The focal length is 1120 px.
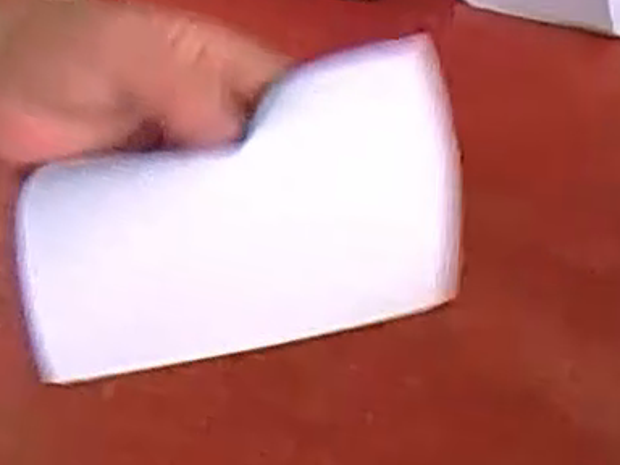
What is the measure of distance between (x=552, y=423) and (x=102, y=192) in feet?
0.820

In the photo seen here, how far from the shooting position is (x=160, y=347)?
40.8cm

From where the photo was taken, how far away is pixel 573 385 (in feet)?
1.768

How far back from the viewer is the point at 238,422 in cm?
52.7

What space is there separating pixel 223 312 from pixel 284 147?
0.065 m

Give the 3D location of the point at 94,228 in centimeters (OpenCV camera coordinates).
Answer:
(-7.6, -0.1, 39.5)

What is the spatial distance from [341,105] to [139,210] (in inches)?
3.11

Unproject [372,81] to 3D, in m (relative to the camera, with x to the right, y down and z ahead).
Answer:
(0.022, -0.052, 0.394)

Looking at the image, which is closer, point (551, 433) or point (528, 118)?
point (551, 433)

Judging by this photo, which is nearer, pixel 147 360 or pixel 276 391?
pixel 147 360

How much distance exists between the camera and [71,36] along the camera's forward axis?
1.344 ft

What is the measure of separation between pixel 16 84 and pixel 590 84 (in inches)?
15.81

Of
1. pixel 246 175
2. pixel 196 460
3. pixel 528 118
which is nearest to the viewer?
pixel 246 175

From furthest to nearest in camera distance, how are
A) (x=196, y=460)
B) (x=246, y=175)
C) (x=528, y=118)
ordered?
(x=528, y=118)
(x=196, y=460)
(x=246, y=175)

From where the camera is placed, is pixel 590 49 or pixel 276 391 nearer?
pixel 276 391

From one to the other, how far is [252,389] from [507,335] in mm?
133

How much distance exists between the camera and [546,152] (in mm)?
663

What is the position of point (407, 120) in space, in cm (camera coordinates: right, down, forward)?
(3.4, -3.8, 39.1)

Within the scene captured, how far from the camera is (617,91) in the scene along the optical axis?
69.9 cm

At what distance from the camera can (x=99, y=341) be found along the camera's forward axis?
405 mm

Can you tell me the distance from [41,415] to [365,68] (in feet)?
0.844

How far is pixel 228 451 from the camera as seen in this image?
518 mm

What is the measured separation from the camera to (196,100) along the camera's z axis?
400mm
